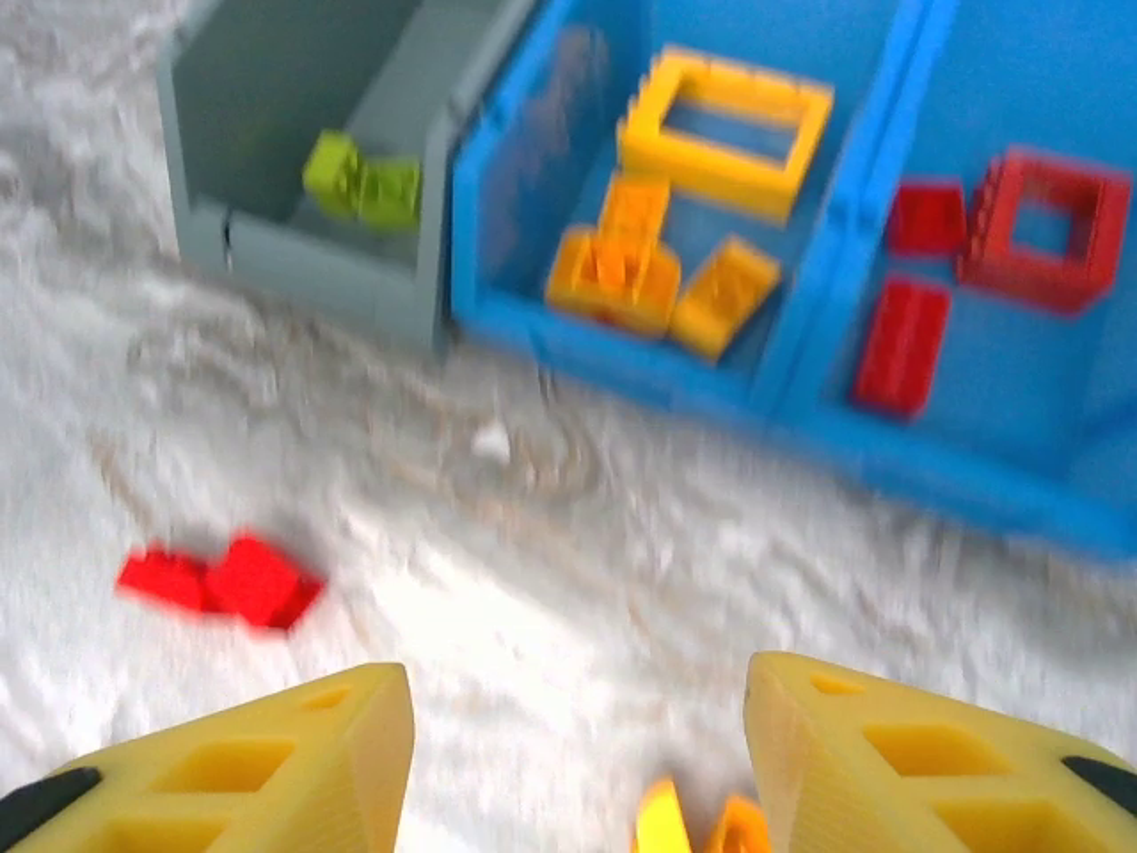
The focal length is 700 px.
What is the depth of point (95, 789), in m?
0.061
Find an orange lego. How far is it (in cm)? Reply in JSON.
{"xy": [732, 285], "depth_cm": 34.5}
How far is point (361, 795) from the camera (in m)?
0.074
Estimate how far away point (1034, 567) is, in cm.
31.2
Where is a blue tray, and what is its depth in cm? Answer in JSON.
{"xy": [535, 164], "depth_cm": 32.2}
